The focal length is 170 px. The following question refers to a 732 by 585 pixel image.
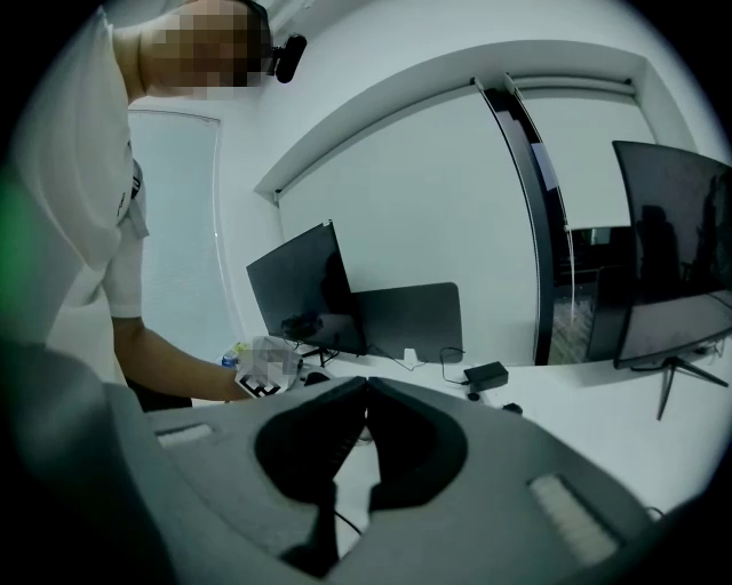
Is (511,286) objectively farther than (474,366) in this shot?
Yes

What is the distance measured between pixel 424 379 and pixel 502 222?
56.4 centimetres

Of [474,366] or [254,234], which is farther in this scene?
[254,234]

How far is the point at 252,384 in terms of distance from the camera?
210 mm

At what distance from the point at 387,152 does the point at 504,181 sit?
1.572ft

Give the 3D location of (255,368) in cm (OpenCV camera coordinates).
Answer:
(-15.6, 11.0, 20.7)

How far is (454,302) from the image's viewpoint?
1.364 feet

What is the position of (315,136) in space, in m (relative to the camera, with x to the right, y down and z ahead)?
(-0.255, -0.763, 0.667)

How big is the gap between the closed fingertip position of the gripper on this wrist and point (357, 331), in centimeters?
35.0

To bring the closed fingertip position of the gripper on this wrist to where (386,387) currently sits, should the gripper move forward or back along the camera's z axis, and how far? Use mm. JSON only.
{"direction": "back", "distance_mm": 19}

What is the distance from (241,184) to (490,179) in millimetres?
1388

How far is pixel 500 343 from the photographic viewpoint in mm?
538

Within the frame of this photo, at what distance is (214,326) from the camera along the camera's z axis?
2.568 ft

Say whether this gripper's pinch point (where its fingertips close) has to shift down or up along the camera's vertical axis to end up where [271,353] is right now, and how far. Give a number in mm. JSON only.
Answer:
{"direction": "down", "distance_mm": 47}

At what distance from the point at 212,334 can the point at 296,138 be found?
1146 millimetres

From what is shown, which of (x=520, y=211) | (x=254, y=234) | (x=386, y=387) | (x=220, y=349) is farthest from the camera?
(x=254, y=234)

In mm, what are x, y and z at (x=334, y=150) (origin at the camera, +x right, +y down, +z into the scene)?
(-170, -745, 760)

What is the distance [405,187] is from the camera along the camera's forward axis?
0.622 m

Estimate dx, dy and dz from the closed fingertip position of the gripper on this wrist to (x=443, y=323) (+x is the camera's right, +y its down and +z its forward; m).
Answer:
(0.215, 0.038, 0.337)

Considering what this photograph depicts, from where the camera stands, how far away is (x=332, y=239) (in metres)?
0.404

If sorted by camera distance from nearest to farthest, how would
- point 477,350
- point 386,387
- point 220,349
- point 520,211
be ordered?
1. point 386,387
2. point 520,211
3. point 477,350
4. point 220,349

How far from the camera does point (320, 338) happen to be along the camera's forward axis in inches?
21.96

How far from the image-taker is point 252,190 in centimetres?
96.9

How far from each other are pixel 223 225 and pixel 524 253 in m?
1.464

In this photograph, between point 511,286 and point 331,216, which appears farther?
point 331,216

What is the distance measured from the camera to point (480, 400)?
1.007ft

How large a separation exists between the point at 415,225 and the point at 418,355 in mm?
476
